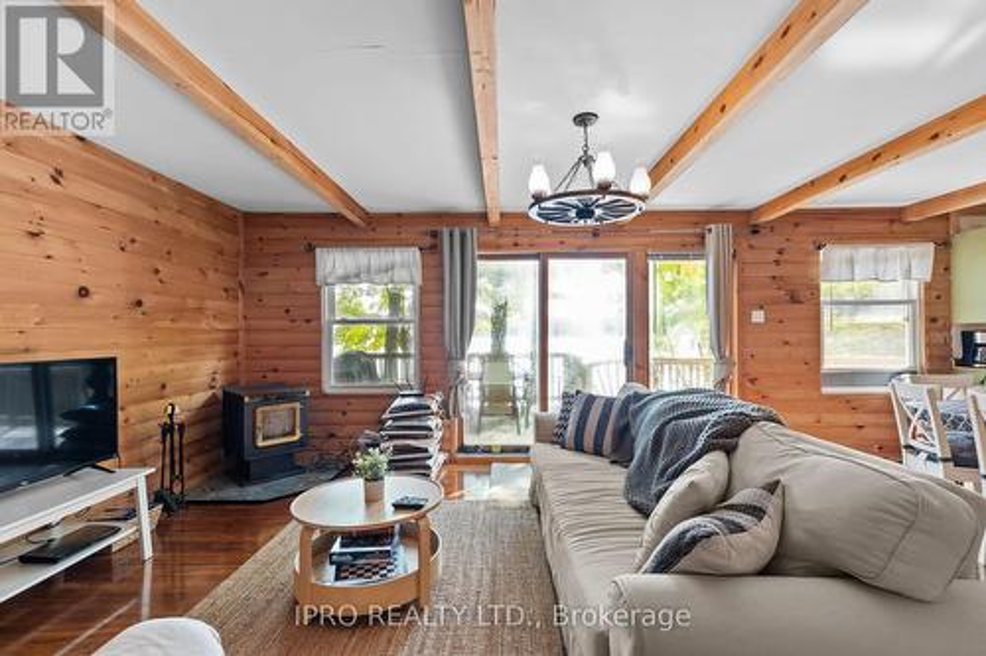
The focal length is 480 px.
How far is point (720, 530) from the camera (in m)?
1.21
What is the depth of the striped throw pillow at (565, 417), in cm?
326.0
